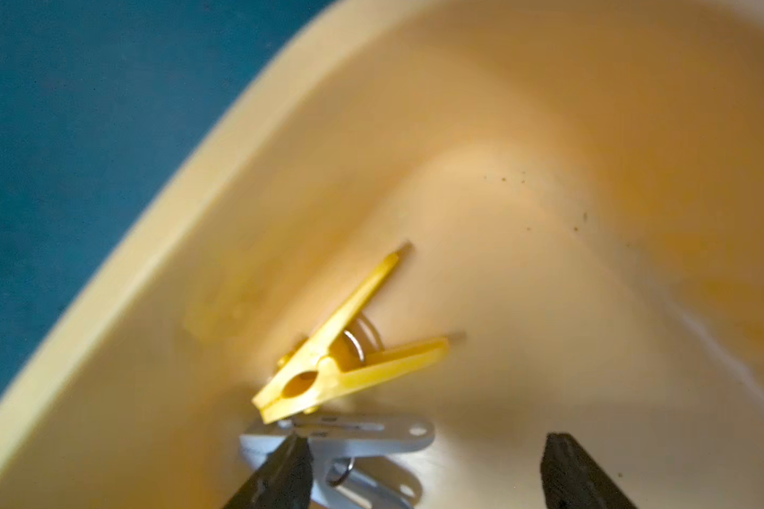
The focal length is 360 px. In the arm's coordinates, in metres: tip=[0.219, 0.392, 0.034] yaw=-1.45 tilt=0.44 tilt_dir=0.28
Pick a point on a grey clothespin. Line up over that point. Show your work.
Grey clothespin: pixel (373, 430)
Going straight down, the gripper lands at: (429, 434)
Error right in the image ≈ -0.017 m
Error up in the image ≈ 0.001 m
Image right, in the arm's axes = (cos(yaw), sin(yaw)) = (cos(-1.45), sin(-1.45)) = (0.121, -0.993)
Image up, in the arm's axes = (-sin(yaw), cos(yaw)) = (0.993, 0.121)
Move = error right × image right + error up × image up = -0.017 × (0.121, -0.993) + 0.001 × (0.993, 0.121) = (-0.001, 0.017) m
New position = tip + move = (0.219, 0.392) + (-0.001, 0.017) = (0.218, 0.409) m
Distance to move = √((-0.001)² + 0.017²) = 0.017 m
Lined up before the move (within 0.02 m)? 0.017 < 0.02, so yes
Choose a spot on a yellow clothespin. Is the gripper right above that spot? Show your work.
Yellow clothespin: pixel (340, 365)
Going straight down, the gripper lands at: (429, 434)
Error right in the image ≈ -0.027 m
Error up in the image ≈ 0.021 m
Image right, in the arm's axes = (cos(yaw), sin(yaw)) = (cos(-1.45), sin(-1.45)) = (0.121, -0.993)
Image up, in the arm's axes = (-sin(yaw), cos(yaw)) = (0.993, 0.121)
Move = error right × image right + error up × image up = -0.027 × (0.121, -0.993) + 0.021 × (0.993, 0.121) = (0.018, 0.029) m
New position = tip + move = (0.219, 0.392) + (0.018, 0.029) = (0.237, 0.421) m
Distance to move = √(0.018² + 0.029²) = 0.034 m
Lined up (within 0.02 m)? 0.034 ≥ 0.02, so no
